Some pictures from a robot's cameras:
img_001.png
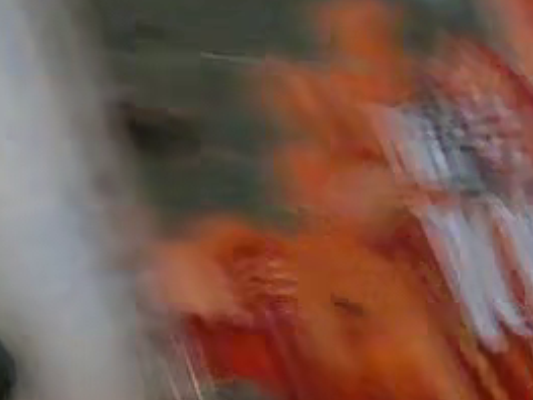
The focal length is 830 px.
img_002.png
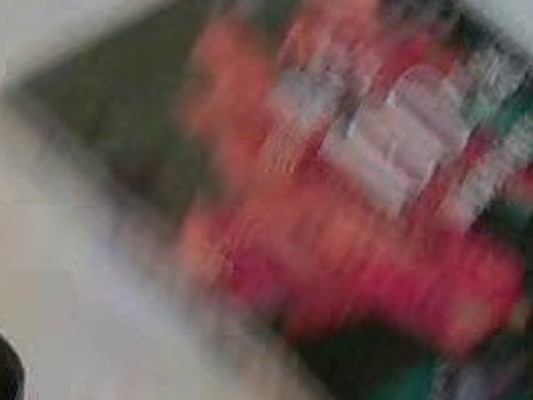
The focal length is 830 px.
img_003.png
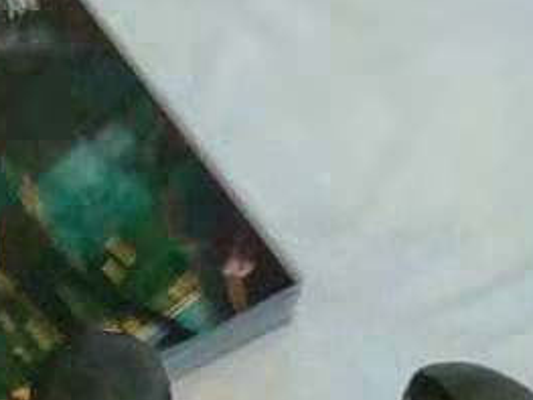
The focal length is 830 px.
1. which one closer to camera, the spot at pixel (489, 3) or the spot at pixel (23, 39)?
The spot at pixel (23, 39).
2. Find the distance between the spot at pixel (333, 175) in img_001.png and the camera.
13.9cm.
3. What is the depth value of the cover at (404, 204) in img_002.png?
20.6cm.
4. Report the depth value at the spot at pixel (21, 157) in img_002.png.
18.3cm.
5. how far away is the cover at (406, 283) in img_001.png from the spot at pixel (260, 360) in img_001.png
3.2cm.
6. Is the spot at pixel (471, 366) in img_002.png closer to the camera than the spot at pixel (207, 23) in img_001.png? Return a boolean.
False
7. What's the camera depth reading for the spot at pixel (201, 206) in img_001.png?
12.4cm.
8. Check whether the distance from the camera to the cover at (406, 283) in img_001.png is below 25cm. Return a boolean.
True
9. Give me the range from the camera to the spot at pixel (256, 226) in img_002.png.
18.6cm.
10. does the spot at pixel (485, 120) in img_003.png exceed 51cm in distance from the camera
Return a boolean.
False
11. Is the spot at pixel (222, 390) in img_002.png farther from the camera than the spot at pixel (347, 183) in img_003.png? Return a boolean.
False
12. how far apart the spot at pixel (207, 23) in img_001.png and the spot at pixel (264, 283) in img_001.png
4.5cm.
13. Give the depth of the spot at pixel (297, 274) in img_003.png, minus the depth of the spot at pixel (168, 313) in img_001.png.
6.8cm.
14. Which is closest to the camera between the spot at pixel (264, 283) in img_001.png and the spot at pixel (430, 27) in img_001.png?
The spot at pixel (264, 283) in img_001.png.
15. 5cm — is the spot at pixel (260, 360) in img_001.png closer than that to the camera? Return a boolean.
False
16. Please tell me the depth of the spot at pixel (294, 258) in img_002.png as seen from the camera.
18.4cm.
